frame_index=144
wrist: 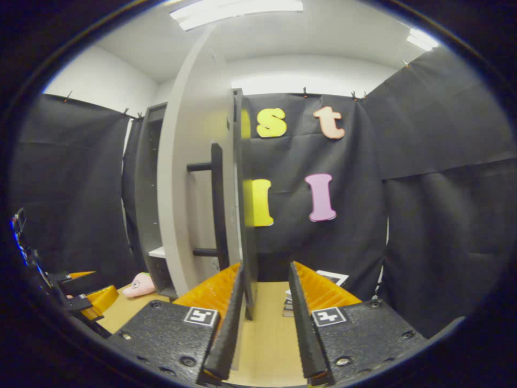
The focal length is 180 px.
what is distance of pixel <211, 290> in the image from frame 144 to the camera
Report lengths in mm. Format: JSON {"value_mm": 94}
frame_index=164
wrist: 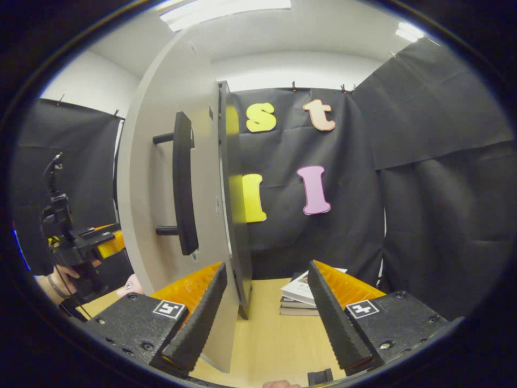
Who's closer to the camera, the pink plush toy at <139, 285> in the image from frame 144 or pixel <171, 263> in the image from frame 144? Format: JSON {"value": "pixel <171, 263> in the image from frame 144"}
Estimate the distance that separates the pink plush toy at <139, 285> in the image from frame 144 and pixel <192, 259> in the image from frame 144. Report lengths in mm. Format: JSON {"value_mm": 752}
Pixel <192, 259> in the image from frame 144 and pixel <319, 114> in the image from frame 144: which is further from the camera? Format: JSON {"value": "pixel <319, 114> in the image from frame 144"}
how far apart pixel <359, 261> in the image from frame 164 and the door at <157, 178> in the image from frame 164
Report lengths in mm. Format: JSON {"value_mm": 1111}
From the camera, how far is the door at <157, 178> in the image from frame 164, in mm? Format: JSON {"value_mm": 150}
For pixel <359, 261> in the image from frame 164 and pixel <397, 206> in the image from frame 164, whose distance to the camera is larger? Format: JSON {"value": "pixel <359, 261> in the image from frame 164"}
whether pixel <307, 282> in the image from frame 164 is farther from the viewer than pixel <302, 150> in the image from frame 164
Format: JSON {"value": false}
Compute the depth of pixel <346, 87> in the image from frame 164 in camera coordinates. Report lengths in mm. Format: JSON {"value_mm": 867}
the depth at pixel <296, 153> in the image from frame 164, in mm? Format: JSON {"value_mm": 915}
